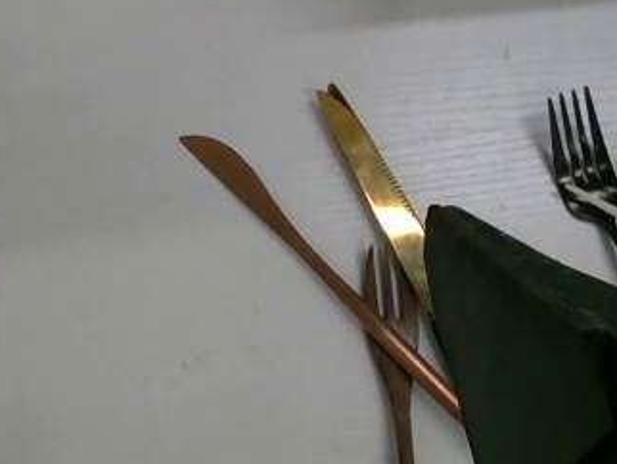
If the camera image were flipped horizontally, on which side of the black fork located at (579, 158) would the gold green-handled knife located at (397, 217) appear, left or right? right
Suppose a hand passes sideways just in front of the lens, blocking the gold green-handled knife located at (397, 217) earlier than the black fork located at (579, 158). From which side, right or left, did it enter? left
